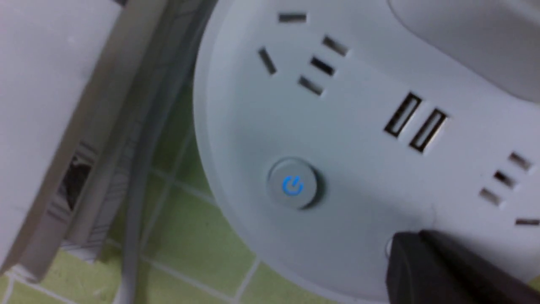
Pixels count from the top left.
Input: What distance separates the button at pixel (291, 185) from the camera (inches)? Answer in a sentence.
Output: Along the camera's viewing axis, the button at pixel (291, 185) is 4.6 in out.
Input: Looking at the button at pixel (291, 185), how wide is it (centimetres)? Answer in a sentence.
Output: To fit around the button at pixel (291, 185), the fingers should spread 1.5 cm.
